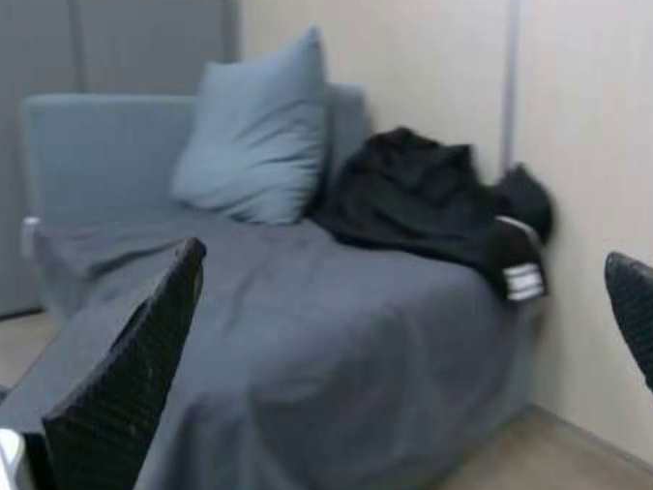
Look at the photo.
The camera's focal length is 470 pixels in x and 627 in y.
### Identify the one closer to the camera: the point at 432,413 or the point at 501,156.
The point at 432,413 is in front.

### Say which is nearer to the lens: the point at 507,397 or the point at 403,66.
The point at 507,397 is closest.

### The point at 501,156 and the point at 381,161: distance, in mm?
275 millimetres

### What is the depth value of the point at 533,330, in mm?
Looks like 984 millimetres.

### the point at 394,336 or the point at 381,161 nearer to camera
I'd say the point at 394,336.

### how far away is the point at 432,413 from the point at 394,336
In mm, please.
Somewhere around 123 millimetres.

